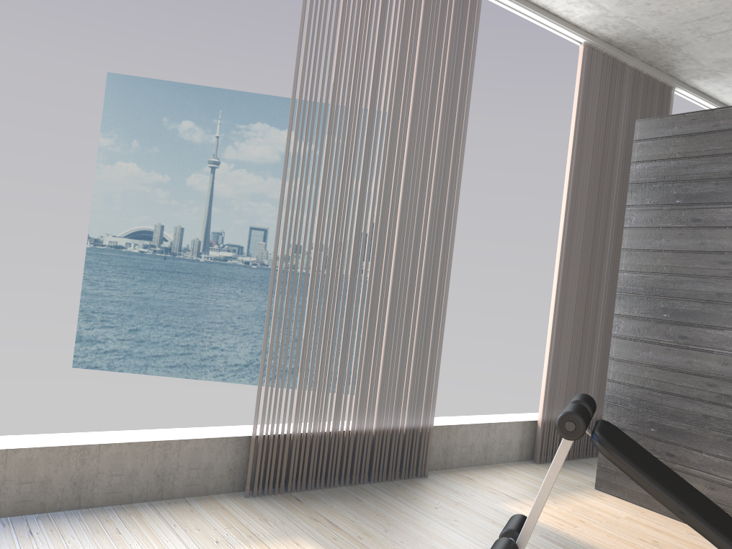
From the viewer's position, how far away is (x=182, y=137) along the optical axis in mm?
31953

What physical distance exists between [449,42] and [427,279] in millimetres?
1294

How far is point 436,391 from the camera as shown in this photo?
354 centimetres

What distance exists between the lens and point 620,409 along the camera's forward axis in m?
3.59

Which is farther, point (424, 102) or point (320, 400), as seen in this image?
point (424, 102)

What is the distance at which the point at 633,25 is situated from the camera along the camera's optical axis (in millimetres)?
3879

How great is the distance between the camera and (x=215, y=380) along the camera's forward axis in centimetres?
3217

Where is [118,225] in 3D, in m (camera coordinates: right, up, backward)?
(-12.28, 2.41, -31.68)

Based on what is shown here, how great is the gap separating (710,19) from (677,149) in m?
0.87

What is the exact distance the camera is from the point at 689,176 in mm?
3406

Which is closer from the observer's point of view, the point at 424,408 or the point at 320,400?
the point at 320,400

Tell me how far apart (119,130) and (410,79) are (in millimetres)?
31543

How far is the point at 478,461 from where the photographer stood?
12.7ft

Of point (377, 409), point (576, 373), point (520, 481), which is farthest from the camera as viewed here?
point (576, 373)

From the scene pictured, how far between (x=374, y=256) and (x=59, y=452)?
1.64m

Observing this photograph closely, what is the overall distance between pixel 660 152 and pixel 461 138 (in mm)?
1113

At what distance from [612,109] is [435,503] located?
2.87 meters

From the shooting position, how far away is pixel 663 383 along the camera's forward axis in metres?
3.41

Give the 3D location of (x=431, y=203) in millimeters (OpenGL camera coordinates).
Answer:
(357, 384, -3460)

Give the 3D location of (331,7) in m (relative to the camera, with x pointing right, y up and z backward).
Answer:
(-0.16, 1.26, -3.01)

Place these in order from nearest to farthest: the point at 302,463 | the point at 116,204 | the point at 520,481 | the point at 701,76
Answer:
the point at 302,463, the point at 520,481, the point at 701,76, the point at 116,204

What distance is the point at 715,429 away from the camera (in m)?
3.18
